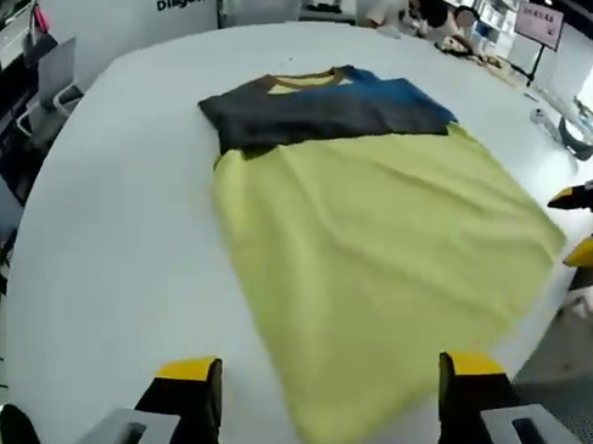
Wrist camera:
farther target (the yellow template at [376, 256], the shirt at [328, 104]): shirt
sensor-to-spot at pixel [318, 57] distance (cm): 47.4
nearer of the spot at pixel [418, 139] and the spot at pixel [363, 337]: spot at pixel [363, 337]
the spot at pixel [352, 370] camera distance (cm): 12.9
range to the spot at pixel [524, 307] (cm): 15.1
